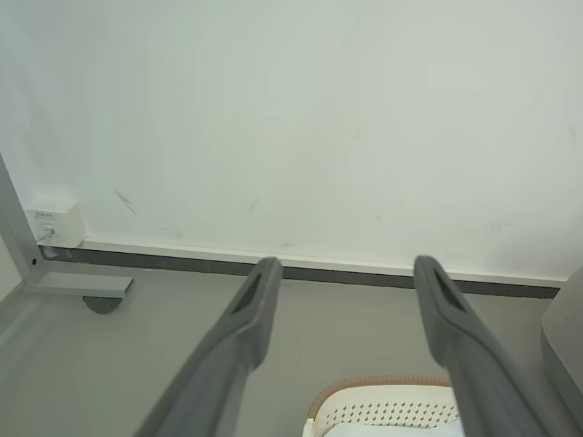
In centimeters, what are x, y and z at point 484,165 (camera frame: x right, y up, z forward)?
(40.3, 11.4, 65.8)

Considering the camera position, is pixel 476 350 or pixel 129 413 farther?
pixel 129 413

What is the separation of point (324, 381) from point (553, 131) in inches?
26.28

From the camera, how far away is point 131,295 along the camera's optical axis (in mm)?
776

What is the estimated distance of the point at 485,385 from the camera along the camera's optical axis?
0.194 feet

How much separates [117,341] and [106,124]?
415 millimetres

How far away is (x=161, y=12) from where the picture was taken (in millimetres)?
589

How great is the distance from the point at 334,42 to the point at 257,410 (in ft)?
2.09

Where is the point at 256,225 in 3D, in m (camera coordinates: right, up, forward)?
(-0.077, -0.017, 0.780)

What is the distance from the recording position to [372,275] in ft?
2.68

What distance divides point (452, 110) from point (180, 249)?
2.171ft

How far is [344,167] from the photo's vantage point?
692 millimetres

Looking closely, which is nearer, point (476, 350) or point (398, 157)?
point (476, 350)

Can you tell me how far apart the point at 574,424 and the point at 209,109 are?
0.87 metres

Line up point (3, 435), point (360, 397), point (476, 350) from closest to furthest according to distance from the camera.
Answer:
1. point (476, 350)
2. point (360, 397)
3. point (3, 435)

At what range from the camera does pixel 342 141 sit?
66.4cm

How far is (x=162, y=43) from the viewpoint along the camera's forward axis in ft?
2.01

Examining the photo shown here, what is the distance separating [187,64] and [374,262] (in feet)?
1.86

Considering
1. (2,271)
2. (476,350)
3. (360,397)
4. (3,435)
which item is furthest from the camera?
(2,271)

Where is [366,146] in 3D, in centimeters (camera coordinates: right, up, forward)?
(15.1, 14.5, 66.3)

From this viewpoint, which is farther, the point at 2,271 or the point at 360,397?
the point at 2,271

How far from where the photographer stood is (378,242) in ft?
2.54

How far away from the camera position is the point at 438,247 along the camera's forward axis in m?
0.77
